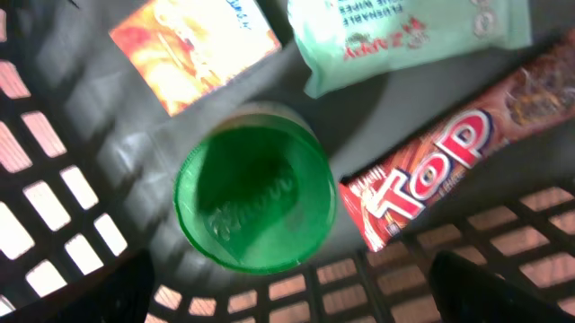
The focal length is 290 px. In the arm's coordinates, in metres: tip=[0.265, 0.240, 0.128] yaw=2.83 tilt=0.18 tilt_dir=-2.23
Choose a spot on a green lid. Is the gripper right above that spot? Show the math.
Green lid: at (254, 196)
Going straight down, the gripper lands at: (283, 226)
Offset right in the picture ≈ -0.012 m
Offset up in the picture ≈ 0.013 m
Picture right, in the arm's axes = (cos(yaw), sin(yaw)) = (cos(2.83), sin(2.83)) = (-0.952, 0.307)
Picture up, in the arm's axes = (-sin(yaw), cos(yaw)) = (-0.307, -0.952)
Move = offset right × picture right + offset up × picture up = -0.012 × (-0.952, 0.307) + 0.013 × (-0.307, -0.952) = (0.007, -0.016) m
New position = tip + move = (0.265, 0.240) + (0.007, -0.016) = (0.272, 0.224) m
Length of the move = √(0.007² + (-0.016)²) = 0.017 m
Lined up (within 0.02 m)? 0.017 < 0.02, so yes
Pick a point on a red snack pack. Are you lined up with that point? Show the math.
Red snack pack: at (527, 103)
Going straight down, the gripper lands at: (283, 226)
Offset right in the picture ≈ 0.149 m
Offset up in the picture ≈ 0.045 m
Picture right, in the arm's axes = (cos(yaw), sin(yaw)) = (cos(2.83), sin(2.83)) = (-0.952, 0.307)
Picture up, in the arm's axes = (-sin(yaw), cos(yaw)) = (-0.307, -0.952)
Move = offset right × picture right + offset up × picture up = 0.149 × (-0.952, 0.307) + 0.045 × (-0.307, -0.952) = (-0.156, 0.003) m
New position = tip + move = (0.265, 0.240) + (-0.156, 0.003) = (0.109, 0.243) m
Length of the move = √((-0.156)² + 0.003²) = 0.156 m
Lined up (within 0.02 m)? 0.156 ≥ 0.02, so no
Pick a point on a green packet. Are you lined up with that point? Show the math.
Green packet: at (364, 39)
Going straight down, the gripper lands at: (283, 226)
Offset right in the picture ≈ 0.045 m
Offset up in the picture ≈ 0.079 m
Picture right, in the arm's axes = (cos(yaw), sin(yaw)) = (cos(2.83), sin(2.83)) = (-0.952, 0.307)
Picture up, in the arm's axes = (-sin(yaw), cos(yaw)) = (-0.307, -0.952)
Move = offset right × picture right + offset up × picture up = 0.045 × (-0.952, 0.307) + 0.079 × (-0.307, -0.952) = (-0.067, -0.061) m
New position = tip + move = (0.265, 0.240) + (-0.067, -0.061) = (0.198, 0.179) m
Length of the move = √((-0.067)² + (-0.061)²) = 0.091 m
Lined up (within 0.02 m)? 0.091 ≥ 0.02, so no
